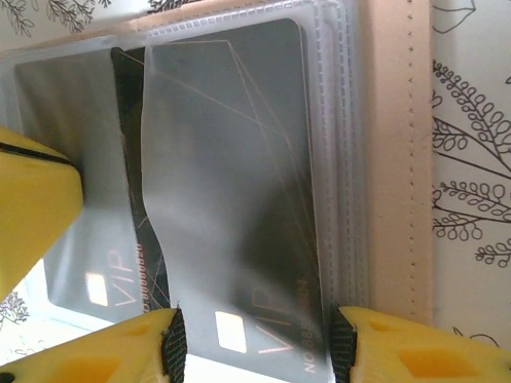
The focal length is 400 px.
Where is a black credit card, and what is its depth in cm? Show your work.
Position in the image: (226, 151)
Edge pixels: (218, 31), (241, 367)
Apparent size = sqrt((241 - 218)^2 + (367 - 31)^2) = 337 px
Real size: about 8.7 cm
Depth = focal length * real size / apparent size = 400 * 8.7 / 337 = 10.3 cm
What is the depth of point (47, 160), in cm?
12.0
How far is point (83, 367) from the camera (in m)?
0.070
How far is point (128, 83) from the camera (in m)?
0.109
